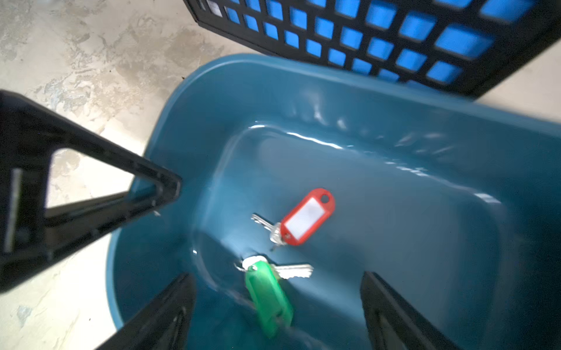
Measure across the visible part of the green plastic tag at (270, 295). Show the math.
Actual span ≈ 2.4 cm
Endpoints: (254, 304), (282, 290)
Apparent span = √((282 − 254)² + (304 − 290)²) = 31 px
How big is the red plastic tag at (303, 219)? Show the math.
Actual span ≈ 5.2 cm
Endpoints: (283, 240), (330, 193)
Apparent span = √((330 − 283)² + (240 − 193)²) = 66 px
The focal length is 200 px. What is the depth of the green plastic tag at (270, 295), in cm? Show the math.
Distance = focal length × actual span ÷ apparent span = 200 × 2.4 ÷ 31 = 15.5 cm
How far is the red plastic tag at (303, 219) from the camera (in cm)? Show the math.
Distance = focal length × actual span ÷ apparent span = 200 × 5.2 ÷ 66 = 15.8 cm
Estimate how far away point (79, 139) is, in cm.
7.7
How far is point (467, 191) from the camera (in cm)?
14.9
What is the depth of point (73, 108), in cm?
22.6
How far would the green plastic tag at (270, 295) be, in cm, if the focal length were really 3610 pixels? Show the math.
Distance = focal length × actual span ÷ apparent span = 3610 × 2.4 ÷ 31 = 279.5 cm
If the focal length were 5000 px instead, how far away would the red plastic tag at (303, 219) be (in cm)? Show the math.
Distance = focal length × actual span ÷ apparent span = 5000 × 5.2 ÷ 66 = 393.9 cm
